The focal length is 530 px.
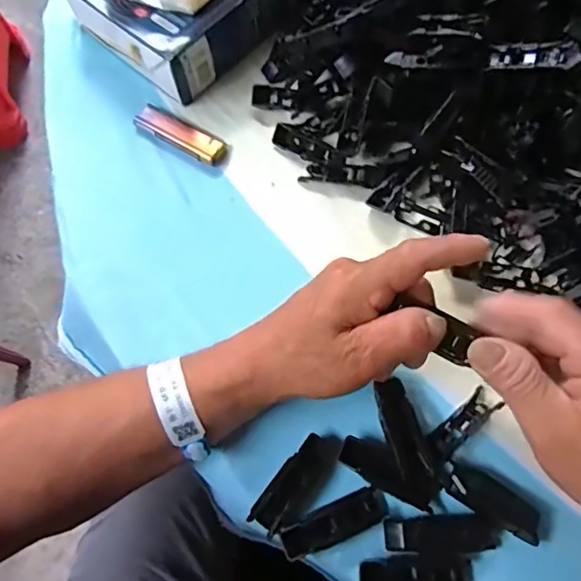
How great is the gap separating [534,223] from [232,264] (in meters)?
0.23

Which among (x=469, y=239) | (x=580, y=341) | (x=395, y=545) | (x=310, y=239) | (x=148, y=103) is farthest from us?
(x=148, y=103)

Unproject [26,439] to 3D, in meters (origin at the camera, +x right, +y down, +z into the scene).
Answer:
(-0.154, 0.087, 0.309)

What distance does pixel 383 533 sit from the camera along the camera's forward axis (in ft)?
1.09

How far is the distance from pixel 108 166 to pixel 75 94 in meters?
0.08

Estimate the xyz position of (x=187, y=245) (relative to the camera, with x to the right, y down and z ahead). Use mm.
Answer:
(-81, -36, 418)

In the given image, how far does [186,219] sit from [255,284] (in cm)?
7.9

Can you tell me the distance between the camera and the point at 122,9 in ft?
1.44

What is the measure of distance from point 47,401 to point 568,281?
0.36 m

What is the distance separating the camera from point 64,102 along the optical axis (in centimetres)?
46.1

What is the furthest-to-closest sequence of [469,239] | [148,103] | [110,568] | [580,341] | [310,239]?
[110,568], [148,103], [310,239], [469,239], [580,341]

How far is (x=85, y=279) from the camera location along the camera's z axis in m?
0.41

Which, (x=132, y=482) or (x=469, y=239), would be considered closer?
(x=469, y=239)

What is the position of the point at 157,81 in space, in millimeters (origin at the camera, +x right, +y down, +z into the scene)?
(-112, -175, 445)

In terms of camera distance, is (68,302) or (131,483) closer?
(131,483)

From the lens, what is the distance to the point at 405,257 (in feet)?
0.96

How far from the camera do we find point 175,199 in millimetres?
429

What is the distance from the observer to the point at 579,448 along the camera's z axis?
0.26 metres

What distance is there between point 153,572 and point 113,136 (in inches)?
17.99

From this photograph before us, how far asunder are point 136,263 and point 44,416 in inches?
5.43

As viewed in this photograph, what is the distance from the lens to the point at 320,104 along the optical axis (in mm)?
450

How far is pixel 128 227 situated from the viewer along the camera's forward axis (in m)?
0.42

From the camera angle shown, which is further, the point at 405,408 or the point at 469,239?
the point at 405,408
